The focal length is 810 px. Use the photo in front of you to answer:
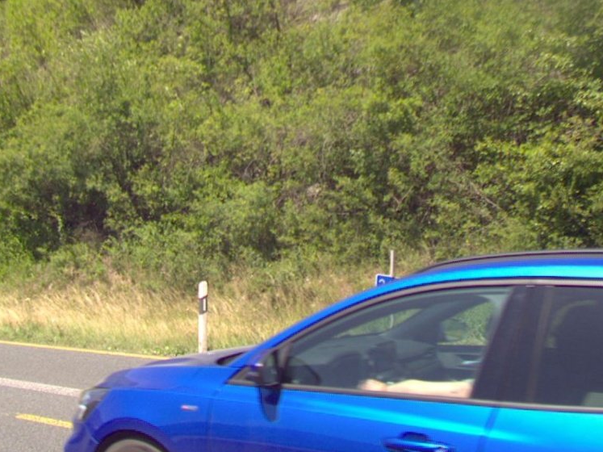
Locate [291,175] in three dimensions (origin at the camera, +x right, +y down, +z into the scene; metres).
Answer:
(-0.26, -1.02, 16.86)

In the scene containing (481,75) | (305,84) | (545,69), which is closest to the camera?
(481,75)

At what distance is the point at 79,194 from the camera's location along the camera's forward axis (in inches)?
702

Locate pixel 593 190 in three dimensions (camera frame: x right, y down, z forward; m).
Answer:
(4.16, -0.48, 12.49)

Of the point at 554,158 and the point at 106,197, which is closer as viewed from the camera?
the point at 554,158

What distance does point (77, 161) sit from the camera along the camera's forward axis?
17.1 meters

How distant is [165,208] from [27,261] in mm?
4100

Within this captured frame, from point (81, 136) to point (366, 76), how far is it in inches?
245

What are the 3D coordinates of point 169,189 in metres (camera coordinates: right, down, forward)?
(-2.74, -0.75, 16.55)

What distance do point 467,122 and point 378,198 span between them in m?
1.85

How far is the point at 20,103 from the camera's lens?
2139cm

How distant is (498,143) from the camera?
13.0m

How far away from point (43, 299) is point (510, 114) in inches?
395

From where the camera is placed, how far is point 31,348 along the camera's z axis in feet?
40.7

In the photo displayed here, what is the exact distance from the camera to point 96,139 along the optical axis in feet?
56.4

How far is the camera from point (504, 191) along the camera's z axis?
13.0m

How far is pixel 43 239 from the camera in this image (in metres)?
18.5

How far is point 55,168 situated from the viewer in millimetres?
17699

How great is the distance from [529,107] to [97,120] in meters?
10.2

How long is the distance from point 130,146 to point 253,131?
10.6 feet

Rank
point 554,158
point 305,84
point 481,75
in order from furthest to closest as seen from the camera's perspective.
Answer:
point 305,84, point 481,75, point 554,158

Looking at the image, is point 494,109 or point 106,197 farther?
point 106,197
